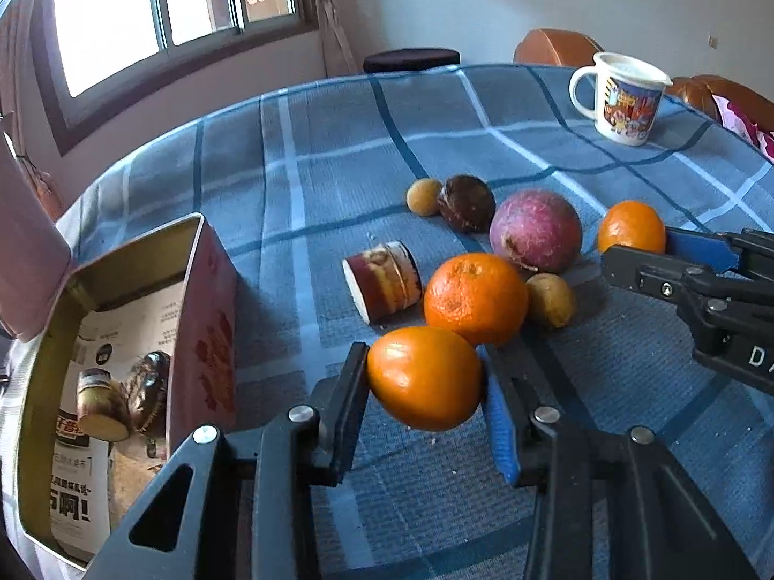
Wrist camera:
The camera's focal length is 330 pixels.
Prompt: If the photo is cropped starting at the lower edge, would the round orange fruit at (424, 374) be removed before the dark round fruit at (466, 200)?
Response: Yes

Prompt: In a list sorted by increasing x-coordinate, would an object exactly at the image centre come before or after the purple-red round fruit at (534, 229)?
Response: Before

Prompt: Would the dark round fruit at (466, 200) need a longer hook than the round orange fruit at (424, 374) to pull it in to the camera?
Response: Yes

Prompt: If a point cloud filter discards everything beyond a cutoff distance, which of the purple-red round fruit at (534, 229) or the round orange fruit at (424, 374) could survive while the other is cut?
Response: The round orange fruit

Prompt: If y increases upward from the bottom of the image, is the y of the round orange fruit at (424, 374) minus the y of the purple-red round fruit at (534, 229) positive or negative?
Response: Negative

